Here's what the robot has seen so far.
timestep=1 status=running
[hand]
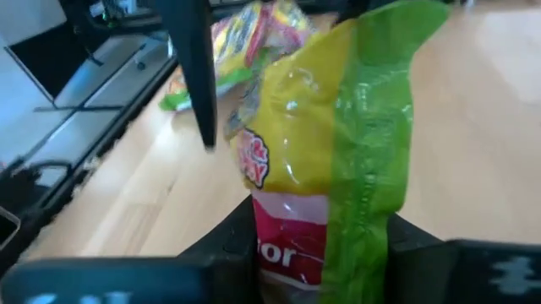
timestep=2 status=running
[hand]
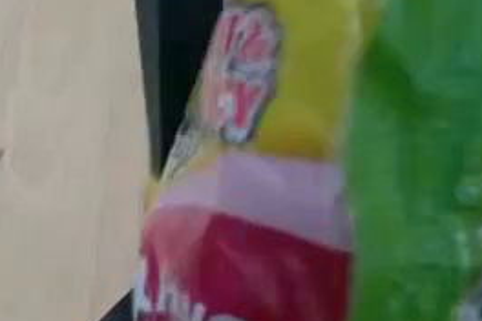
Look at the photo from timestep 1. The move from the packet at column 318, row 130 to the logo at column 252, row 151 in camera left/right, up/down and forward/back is 1.6cm to the left, 0.5cm down and 0.7cm forward.
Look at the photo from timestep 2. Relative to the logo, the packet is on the right in the image.
